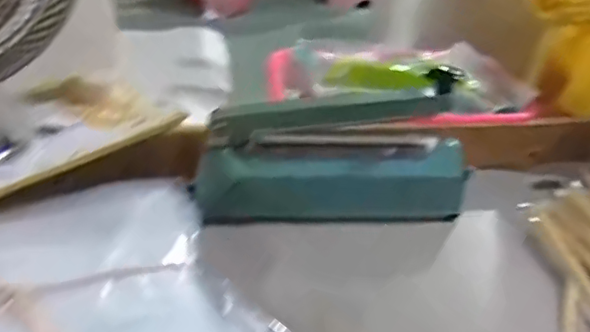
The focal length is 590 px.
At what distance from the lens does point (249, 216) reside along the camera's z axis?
0.655m

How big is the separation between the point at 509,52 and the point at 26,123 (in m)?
0.947

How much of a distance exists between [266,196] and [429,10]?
2.358 ft

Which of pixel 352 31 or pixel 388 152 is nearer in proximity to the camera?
pixel 388 152

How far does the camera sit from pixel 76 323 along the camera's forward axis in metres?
0.462

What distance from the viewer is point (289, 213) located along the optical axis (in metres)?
0.663

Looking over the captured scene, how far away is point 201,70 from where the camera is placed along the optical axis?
1568 mm

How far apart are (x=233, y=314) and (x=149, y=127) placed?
0.964 feet

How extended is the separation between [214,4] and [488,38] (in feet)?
5.632

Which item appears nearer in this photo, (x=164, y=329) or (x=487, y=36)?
(x=164, y=329)

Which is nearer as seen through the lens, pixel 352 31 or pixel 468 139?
pixel 468 139

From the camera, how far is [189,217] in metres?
0.604

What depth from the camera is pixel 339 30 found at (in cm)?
254.3

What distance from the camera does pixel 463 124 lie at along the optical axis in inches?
29.41

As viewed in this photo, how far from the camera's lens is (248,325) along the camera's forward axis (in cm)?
48.2

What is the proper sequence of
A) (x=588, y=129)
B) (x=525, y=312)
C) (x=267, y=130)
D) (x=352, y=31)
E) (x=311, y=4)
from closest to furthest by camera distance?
1. (x=525, y=312)
2. (x=267, y=130)
3. (x=588, y=129)
4. (x=352, y=31)
5. (x=311, y=4)

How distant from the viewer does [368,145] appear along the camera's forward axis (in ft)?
2.159

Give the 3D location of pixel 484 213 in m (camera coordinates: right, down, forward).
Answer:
(0.221, 0.056, 0.690)

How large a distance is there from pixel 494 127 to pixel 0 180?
0.577 metres

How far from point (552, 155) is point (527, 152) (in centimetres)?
3.3

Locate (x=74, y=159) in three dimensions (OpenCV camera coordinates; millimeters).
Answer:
(-242, -7, 648)

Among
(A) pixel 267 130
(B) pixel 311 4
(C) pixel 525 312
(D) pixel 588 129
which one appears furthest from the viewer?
(B) pixel 311 4

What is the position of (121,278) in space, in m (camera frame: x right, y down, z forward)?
(-0.151, 0.098, 0.514)
